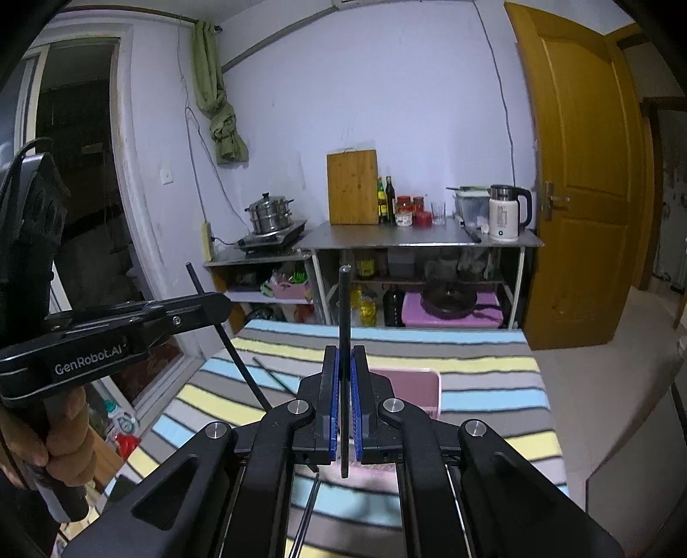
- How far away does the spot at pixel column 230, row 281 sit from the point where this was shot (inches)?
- 64.5 inches.
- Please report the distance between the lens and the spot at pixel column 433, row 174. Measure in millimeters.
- 1335 millimeters.
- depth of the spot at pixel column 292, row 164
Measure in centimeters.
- 154.5 centimeters.
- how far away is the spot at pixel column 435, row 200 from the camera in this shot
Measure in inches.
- 54.9 inches.
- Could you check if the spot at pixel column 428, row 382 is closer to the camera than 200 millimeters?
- No.
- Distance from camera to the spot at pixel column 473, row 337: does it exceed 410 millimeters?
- Yes.
